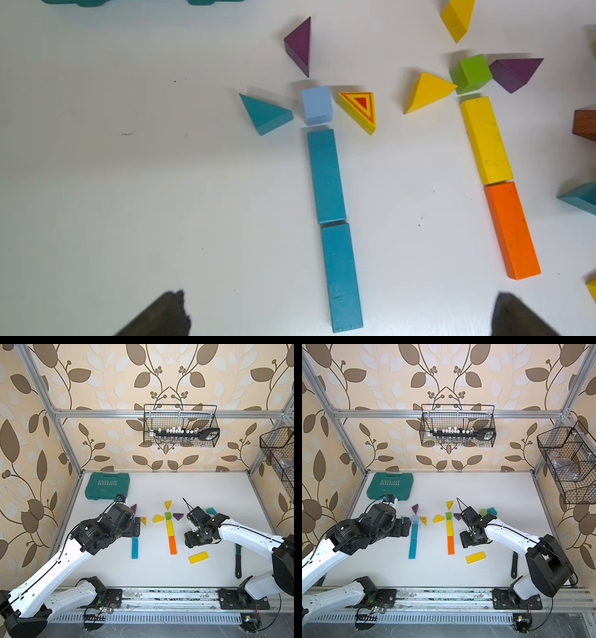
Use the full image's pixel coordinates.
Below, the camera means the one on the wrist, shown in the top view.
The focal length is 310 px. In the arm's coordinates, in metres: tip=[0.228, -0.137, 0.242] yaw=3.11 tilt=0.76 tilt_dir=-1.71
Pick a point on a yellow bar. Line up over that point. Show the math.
Yellow bar: pixel (485, 145)
Spot straight below the gripper: (317, 255)
Gap right in the image ≈ 0.183 m
Gap up in the image ≈ 0.106 m
Image right, in the arm's axes = (cos(yaw), sin(yaw)) = (cos(3.11), sin(3.11)) = (-1.000, 0.032)
Image up, in the arm's axes = (-sin(yaw), cos(yaw)) = (-0.032, -1.000)
Move = gap right · image right + gap up · image up = 0.183 · (-1.000, 0.032) + 0.106 · (-0.032, -1.000) = (-0.186, -0.100) m
Target = tip + move = (0.228, -0.137) + (-0.186, -0.100) = (0.042, -0.237) m
Length of the move = √((-0.186)² + (-0.100)²) = 0.211 m
Already lined up (within 0.02 m)? 0.211 ≥ 0.02, so no
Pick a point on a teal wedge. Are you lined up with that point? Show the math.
Teal wedge: pixel (266, 115)
Spot straight below the gripper: (317, 255)
Gap right in the image ≈ -0.054 m
Gap up in the image ≈ 0.127 m
Image right, in the arm's axes = (cos(yaw), sin(yaw)) = (cos(3.11), sin(3.11)) = (-1.000, 0.032)
Image up, in the arm's axes = (-sin(yaw), cos(yaw)) = (-0.032, -1.000)
Move = gap right · image right + gap up · image up = -0.054 · (-1.000, 0.032) + 0.127 · (-0.032, -1.000) = (0.050, -0.129) m
Target = tip + move = (0.228, -0.137) + (0.050, -0.129) = (0.278, -0.266) m
Length of the move = √(0.050² + (-0.129)²) = 0.138 m
Lined up (within 0.02 m)? 0.138 ≥ 0.02, so no
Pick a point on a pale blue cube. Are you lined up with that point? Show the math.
Pale blue cube: pixel (317, 106)
Spot straight below the gripper: (317, 255)
Gap right in the image ≈ -0.002 m
Gap up in the image ≈ 0.138 m
Image right, in the arm's axes = (cos(yaw), sin(yaw)) = (cos(3.11), sin(3.11)) = (-1.000, 0.032)
Image up, in the arm's axes = (-sin(yaw), cos(yaw)) = (-0.032, -1.000)
Move = gap right · image right + gap up · image up = -0.002 · (-1.000, 0.032) + 0.138 · (-0.032, -1.000) = (-0.002, -0.138) m
Target = tip + move = (0.228, -0.137) + (-0.002, -0.138) = (0.226, -0.275) m
Length of the move = √((-0.002)² + (-0.138)²) = 0.138 m
Lined up (within 0.02 m)? 0.138 ≥ 0.02, so no
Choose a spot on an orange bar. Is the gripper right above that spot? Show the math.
Orange bar: pixel (513, 232)
Spot straight below the gripper: (317, 255)
Gap right in the image ≈ 0.202 m
Gap up in the image ≈ 0.020 m
Image right, in the arm's axes = (cos(yaw), sin(yaw)) = (cos(3.11), sin(3.11)) = (-1.000, 0.032)
Image up, in the arm's axes = (-sin(yaw), cos(yaw)) = (-0.032, -1.000)
Move = gap right · image right + gap up · image up = 0.202 · (-1.000, 0.032) + 0.020 · (-0.032, -1.000) = (-0.203, -0.014) m
Target = tip + move = (0.228, -0.137) + (-0.203, -0.014) = (0.025, -0.151) m
Length of the move = √((-0.203)² + (-0.014)²) = 0.203 m
Lined up (within 0.02 m)? 0.203 ≥ 0.02, so no
